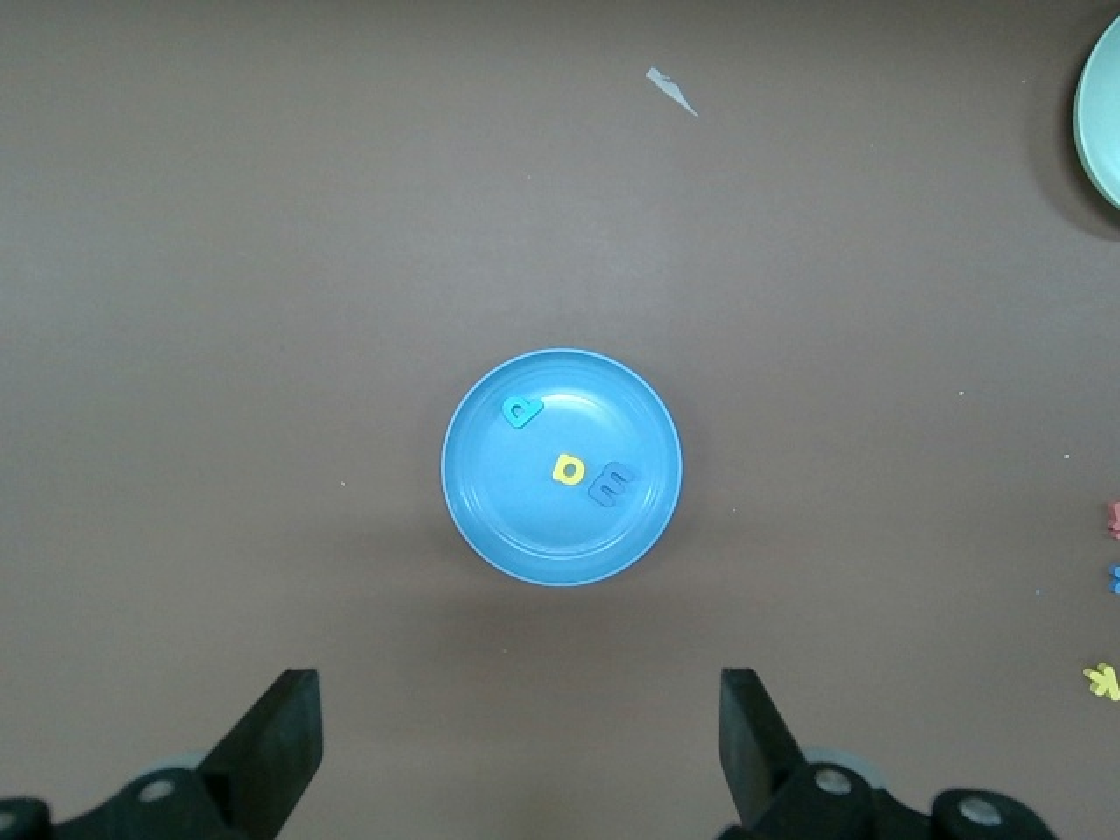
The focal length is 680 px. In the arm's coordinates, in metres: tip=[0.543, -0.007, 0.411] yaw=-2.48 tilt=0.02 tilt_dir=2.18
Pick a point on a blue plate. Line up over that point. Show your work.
Blue plate: pixel (562, 445)
Spot straight below the gripper: (554, 447)
Offset right in the image ~ 0.006 m
Offset up in the image ~ 0.001 m
Image right, in the arm's axes = (cos(yaw), sin(yaw)) = (cos(-2.48), sin(-2.48)) = (-0.789, -0.614)
Image up, in the arm's axes = (-sin(yaw), cos(yaw)) = (0.614, -0.789)
Move = offset right * image right + offset up * image up = 0.006 * (-0.789, -0.614) + 0.001 * (0.614, -0.789) = (-0.004, -0.004) m
Target = tip + move = (0.543, -0.007) + (-0.004, -0.004) = (0.539, -0.011) m
Distance to move = sqrt((-0.004)**2 + (-0.004)**2) = 0.006 m
Already lined up (within 0.02 m)? 0.006 < 0.02, so yes
